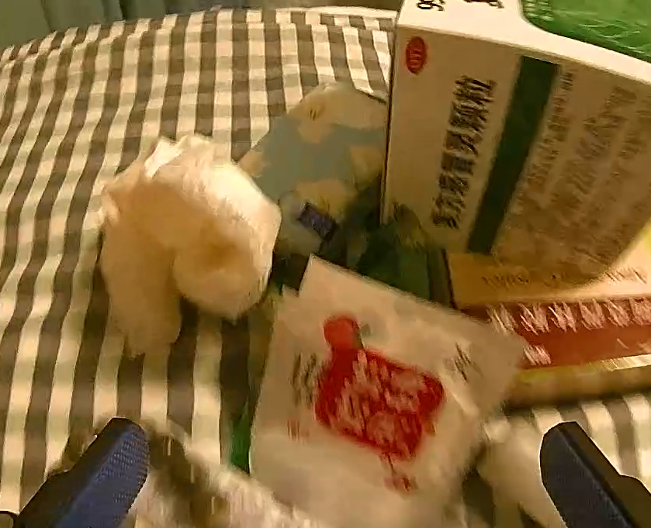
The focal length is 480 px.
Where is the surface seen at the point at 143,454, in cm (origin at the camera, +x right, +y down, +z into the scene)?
(-4.3, 4.4, 10.0)

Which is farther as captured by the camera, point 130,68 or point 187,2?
point 187,2

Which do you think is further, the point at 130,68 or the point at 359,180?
the point at 130,68

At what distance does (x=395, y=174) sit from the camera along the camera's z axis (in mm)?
123

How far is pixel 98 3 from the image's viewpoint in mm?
1485

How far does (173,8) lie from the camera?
1.632 m

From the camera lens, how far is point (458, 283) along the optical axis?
0.136 m

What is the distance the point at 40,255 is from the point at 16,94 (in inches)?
5.34

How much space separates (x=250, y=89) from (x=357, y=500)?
0.656 ft

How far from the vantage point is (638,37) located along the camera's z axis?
0.086 metres

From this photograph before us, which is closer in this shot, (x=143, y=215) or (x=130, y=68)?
(x=143, y=215)

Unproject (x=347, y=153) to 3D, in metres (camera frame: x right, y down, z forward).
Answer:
(0.008, -0.040, 0.171)

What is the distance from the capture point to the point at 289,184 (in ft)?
0.553

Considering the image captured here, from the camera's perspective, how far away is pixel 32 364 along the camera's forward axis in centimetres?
15.2

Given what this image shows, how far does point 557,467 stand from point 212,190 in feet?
0.327

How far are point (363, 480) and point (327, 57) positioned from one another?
8.57 inches

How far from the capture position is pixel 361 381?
0.118 meters

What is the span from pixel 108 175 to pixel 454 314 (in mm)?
171

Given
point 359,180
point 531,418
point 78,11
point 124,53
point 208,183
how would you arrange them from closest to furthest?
1. point 208,183
2. point 531,418
3. point 359,180
4. point 124,53
5. point 78,11

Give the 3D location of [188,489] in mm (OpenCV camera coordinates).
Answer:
(-39, 62, 119)

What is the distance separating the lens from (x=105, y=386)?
148 millimetres

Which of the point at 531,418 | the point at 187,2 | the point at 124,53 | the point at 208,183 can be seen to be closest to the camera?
the point at 208,183

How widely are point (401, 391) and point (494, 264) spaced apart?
51 millimetres
